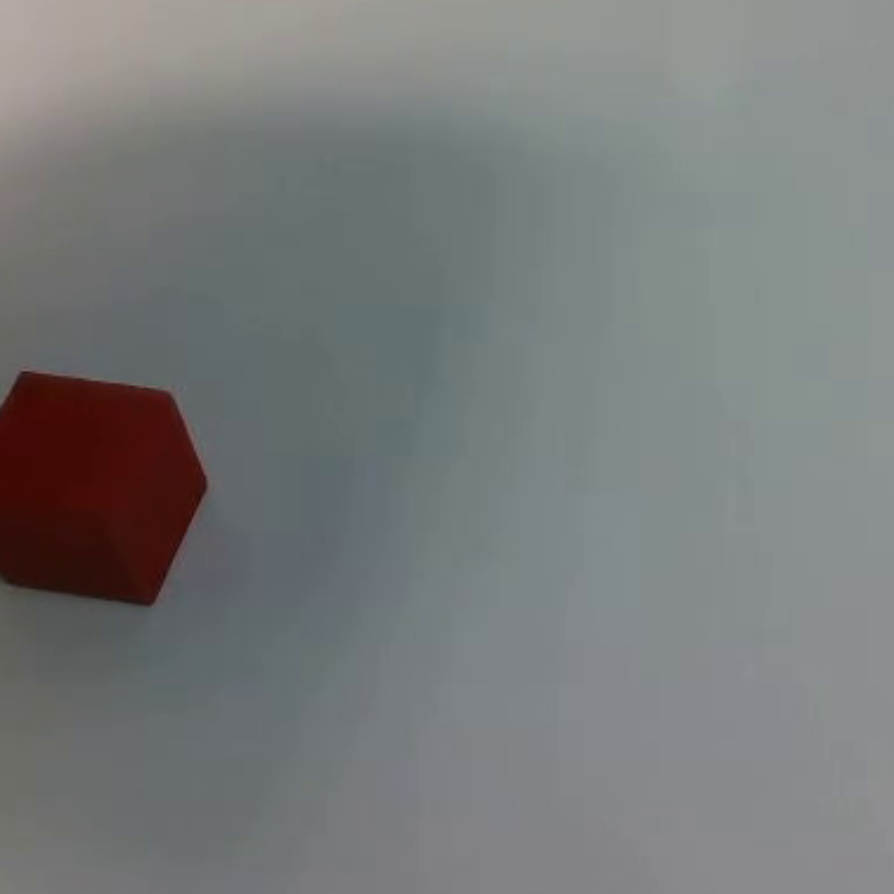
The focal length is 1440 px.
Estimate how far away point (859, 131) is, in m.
0.581
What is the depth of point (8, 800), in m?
0.412
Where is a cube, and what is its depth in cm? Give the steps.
Location: (81, 488)
Edge pixels: (64, 591), (96, 381)
Span in pixels = sqrt((96 - 64)^2 + (591 - 381)^2) = 212 px
Physical span: about 6.7 cm
Depth = focal length * physical span / span in pixels = 1440 * 6.7 / 212 = 45.5 cm
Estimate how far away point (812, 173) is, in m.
0.566
